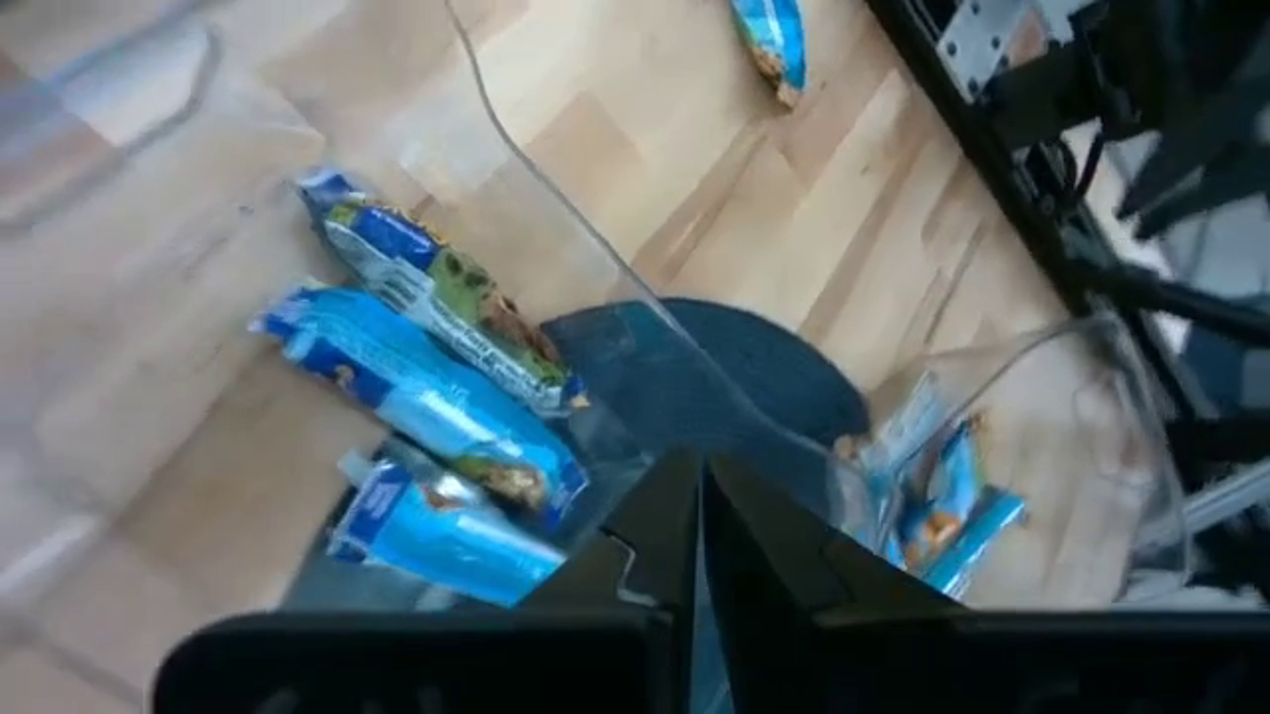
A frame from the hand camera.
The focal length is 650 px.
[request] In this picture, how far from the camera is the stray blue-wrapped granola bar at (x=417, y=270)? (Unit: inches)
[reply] Depth: 9.3 inches.
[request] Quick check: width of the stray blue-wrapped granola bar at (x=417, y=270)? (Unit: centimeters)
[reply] About 3.2 centimeters across.
